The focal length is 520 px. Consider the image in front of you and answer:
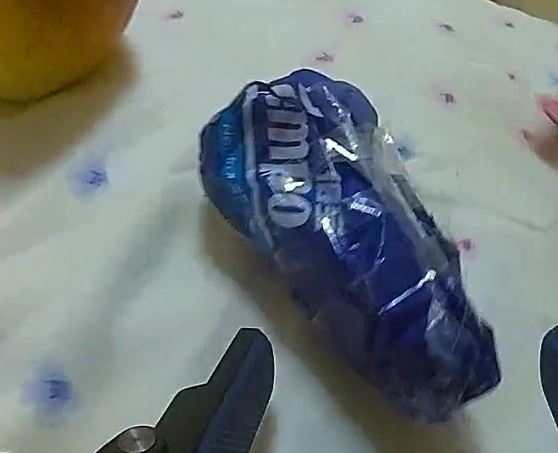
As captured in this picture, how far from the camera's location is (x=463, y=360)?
109 millimetres

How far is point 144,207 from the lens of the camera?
15.9 cm

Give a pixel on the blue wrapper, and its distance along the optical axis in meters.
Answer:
(354, 231), 0.118 meters

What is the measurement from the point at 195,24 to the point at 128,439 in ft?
0.596

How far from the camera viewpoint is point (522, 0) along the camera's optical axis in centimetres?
43.8

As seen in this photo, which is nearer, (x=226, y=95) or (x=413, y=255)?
(x=413, y=255)

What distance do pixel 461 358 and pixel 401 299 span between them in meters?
0.019

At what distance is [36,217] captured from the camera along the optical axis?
0.498 feet

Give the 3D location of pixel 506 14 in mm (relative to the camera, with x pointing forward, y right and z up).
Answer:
(268, 127, 123)

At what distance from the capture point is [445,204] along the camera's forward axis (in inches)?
6.84

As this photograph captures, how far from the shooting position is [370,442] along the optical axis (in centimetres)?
12.4

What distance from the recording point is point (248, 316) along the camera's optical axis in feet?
0.467

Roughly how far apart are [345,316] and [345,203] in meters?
0.026

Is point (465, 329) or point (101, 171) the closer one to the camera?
point (465, 329)

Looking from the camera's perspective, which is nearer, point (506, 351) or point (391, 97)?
point (506, 351)

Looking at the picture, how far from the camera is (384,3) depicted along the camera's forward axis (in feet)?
0.822

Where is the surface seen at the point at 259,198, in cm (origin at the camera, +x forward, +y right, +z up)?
(12.8, -0.5, 0.7)

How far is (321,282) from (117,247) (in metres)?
0.065
